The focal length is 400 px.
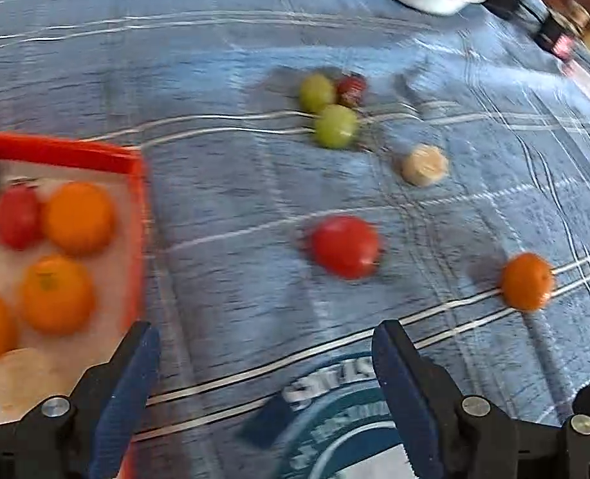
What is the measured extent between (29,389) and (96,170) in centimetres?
11.9

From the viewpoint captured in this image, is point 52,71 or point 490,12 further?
point 490,12

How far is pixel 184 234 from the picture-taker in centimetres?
19.7

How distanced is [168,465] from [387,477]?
0.336ft

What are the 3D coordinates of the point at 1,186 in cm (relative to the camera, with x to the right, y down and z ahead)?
(-15.7, -2.8, 17.0)

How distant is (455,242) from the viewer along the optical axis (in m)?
0.235

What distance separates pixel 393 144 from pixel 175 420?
21.4 centimetres

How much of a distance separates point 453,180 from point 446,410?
0.711 feet

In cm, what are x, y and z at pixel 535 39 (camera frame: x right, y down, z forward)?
(35.8, -28.4, 44.6)

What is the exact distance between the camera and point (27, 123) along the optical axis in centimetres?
20.1

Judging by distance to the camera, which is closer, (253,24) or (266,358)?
(266,358)

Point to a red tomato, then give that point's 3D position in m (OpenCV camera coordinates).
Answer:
[345, 247], at (0.025, 0.004, 0.192)

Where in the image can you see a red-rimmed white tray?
(130, 213)

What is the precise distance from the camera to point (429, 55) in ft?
0.983

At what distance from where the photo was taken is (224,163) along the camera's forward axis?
223 mm

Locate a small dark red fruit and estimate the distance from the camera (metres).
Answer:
(352,90), 0.259 metres

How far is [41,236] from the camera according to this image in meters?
0.163

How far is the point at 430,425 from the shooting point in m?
0.073

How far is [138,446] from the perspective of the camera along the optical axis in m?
0.147

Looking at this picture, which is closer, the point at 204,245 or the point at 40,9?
the point at 204,245
